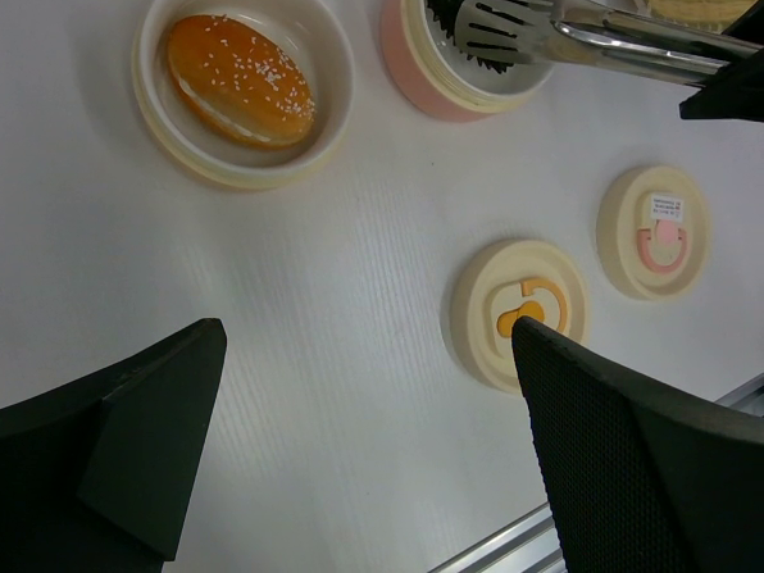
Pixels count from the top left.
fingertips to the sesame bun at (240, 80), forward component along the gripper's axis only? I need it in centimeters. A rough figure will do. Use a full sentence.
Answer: In the gripper's forward direction, the gap from the tips to the sesame bun at (240, 80) measures 14 centimeters.
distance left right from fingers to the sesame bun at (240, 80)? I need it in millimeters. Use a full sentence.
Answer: Measured sideways from the fingers, the position of the sesame bun at (240, 80) is 61 millimeters left.
